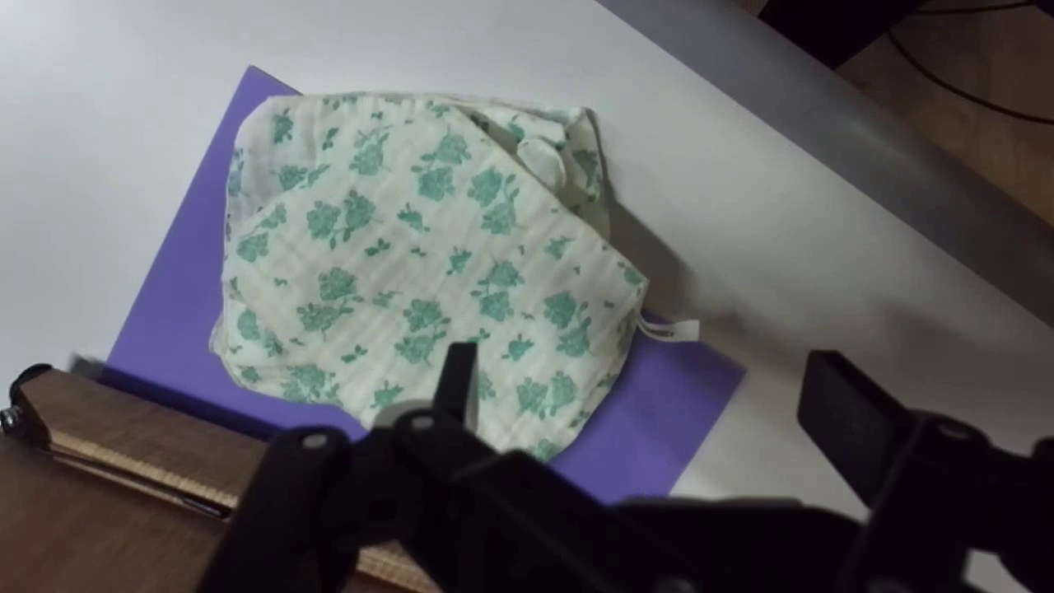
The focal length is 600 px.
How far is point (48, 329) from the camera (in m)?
0.298
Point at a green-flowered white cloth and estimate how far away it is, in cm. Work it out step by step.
Position in the image: (396, 246)
Opposite edges: (224, 249), (645, 294)
Size in pixels = sqrt((645 - 224)**2 + (294 - 249)**2) = 423 px
Real size ~ 16.8 cm
Depth = focal length * real size / size in pixels = 600 * 16.8 / 423 = 23.8 cm
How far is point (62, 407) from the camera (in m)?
0.260
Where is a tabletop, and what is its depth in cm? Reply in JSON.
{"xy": [99, 165], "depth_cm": 28.4}
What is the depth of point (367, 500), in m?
0.112
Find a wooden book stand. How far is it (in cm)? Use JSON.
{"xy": [99, 526], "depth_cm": 23.8}
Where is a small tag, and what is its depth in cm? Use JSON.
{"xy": [678, 331], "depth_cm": 23.8}
